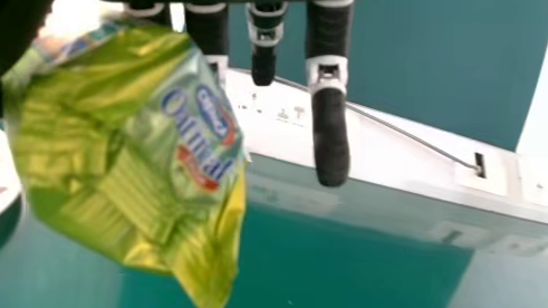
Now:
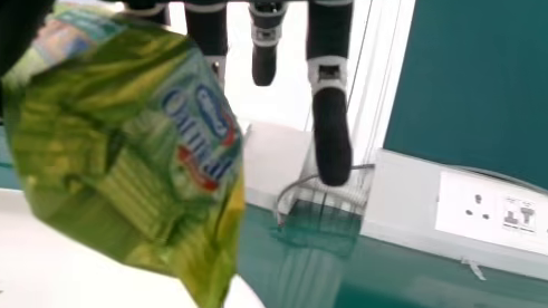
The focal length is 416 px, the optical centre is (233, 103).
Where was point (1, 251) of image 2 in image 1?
out of view
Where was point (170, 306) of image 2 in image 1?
out of view
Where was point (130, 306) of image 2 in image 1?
out of view
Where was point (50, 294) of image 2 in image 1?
out of view
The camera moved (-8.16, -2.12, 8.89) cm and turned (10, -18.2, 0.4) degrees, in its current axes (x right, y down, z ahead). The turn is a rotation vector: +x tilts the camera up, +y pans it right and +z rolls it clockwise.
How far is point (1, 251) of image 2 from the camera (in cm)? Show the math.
Match in image 1: out of view, so can't triangulate
Depth ≈ 25.8 cm
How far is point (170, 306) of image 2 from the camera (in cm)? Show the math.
Match in image 1: out of view, so can't triangulate
Depth ≈ 24.5 cm
